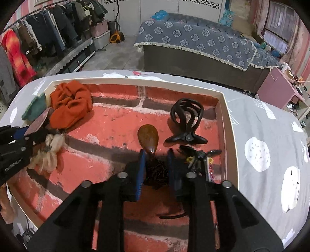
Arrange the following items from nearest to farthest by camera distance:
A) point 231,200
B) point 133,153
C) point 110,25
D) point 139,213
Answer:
point 231,200
point 139,213
point 133,153
point 110,25

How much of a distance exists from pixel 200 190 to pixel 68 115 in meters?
0.173

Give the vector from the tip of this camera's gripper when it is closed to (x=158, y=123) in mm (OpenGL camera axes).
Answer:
(4, 37, -31)

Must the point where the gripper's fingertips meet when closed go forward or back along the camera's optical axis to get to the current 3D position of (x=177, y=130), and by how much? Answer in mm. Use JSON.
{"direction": "forward", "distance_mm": 24}

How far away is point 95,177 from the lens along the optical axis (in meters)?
0.118

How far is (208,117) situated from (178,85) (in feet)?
0.214

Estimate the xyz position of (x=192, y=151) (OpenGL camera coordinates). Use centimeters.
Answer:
(3.9, -2.9, -11.8)

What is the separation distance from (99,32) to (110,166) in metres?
2.820

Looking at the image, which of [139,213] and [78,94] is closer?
[139,213]

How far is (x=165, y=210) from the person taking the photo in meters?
0.101

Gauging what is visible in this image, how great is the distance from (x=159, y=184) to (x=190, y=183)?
0.057 m

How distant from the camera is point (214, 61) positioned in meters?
1.086

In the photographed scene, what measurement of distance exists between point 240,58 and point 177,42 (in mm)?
744

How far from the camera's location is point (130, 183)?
2.72 inches

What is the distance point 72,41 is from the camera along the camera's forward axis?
111.3 centimetres

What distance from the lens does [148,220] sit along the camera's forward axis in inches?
3.69

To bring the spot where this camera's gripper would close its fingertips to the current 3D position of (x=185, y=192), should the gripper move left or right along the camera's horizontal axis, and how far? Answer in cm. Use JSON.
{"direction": "right", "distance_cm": 1.7}

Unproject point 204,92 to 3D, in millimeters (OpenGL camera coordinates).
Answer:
(72, 45, -159)

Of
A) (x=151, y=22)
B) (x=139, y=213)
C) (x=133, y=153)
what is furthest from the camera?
(x=151, y=22)

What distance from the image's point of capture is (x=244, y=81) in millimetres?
1177

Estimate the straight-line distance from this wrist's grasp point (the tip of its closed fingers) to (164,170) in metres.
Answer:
0.019

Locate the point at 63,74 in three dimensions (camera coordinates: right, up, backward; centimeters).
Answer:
(-26.0, 14.0, -24.6)

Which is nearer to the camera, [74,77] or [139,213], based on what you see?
[139,213]

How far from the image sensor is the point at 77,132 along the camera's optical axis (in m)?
0.150

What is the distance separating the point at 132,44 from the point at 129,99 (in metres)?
2.641

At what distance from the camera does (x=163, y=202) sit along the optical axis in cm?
10.6

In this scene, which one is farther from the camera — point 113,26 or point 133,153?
point 113,26
